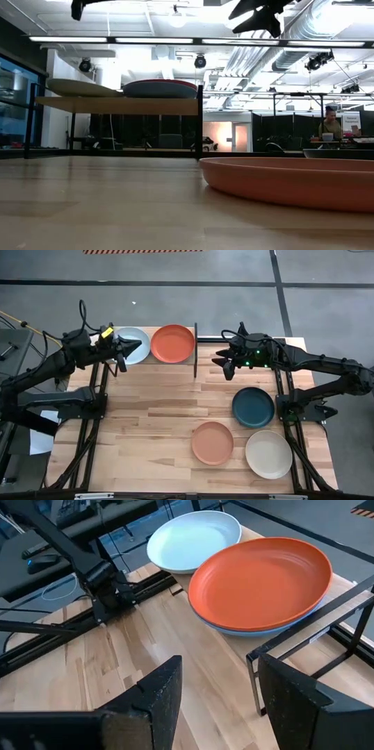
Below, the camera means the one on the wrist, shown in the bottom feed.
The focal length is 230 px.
**Do I correct left or right to get aligned with the sky blue plate seen at (266, 632)?**
right

**For this image, determine the depth of the sky blue plate seen at (266, 632). No need to be exact.**
approx. 26 cm

